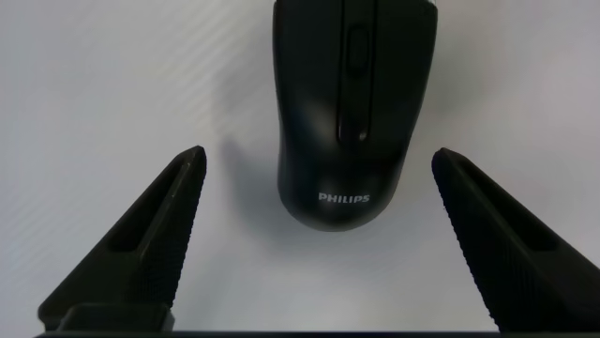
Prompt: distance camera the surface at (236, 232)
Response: About 0.170 metres.

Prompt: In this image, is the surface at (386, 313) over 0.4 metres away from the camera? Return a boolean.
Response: False

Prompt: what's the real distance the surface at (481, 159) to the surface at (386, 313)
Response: About 0.114 metres.

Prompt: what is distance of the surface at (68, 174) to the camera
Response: About 0.156 metres.

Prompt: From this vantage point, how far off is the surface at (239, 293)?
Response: About 0.189 metres.

